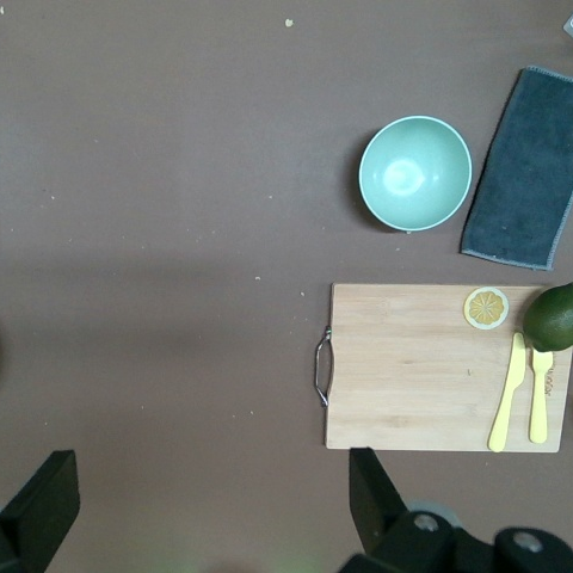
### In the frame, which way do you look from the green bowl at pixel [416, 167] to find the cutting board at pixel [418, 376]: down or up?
Down.

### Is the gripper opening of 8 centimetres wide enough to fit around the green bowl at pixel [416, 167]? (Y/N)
N.

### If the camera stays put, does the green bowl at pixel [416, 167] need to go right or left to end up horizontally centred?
Left.

